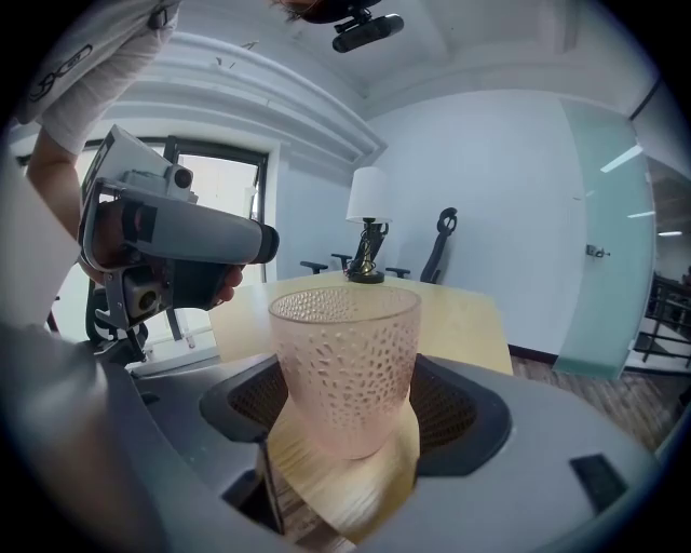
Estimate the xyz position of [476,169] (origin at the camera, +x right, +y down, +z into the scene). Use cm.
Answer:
(108.7, -89.8, 100.3)

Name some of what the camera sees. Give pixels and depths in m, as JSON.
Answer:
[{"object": "cup", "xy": [346, 358], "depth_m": 0.054}, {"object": "lamp", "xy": [369, 231], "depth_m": 0.532}]

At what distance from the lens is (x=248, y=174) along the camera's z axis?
1.336m

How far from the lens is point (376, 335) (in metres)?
0.053

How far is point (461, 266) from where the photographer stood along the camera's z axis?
4.033ft

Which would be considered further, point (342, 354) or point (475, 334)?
point (475, 334)

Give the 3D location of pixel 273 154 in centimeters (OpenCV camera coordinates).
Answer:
(-66.1, -109.9, 120.7)

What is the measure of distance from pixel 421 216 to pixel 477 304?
50.29 inches

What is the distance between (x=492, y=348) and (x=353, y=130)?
6.303ft

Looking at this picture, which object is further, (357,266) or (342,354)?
(357,266)

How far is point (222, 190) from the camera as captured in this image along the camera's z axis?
1.226 m

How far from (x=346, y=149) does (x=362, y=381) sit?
2.177 meters

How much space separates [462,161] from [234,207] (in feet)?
7.108

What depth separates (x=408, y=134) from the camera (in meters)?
1.308

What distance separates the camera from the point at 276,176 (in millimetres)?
1196

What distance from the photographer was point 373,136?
4.420 ft

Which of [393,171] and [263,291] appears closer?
[263,291]

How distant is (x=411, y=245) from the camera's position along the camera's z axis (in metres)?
1.501
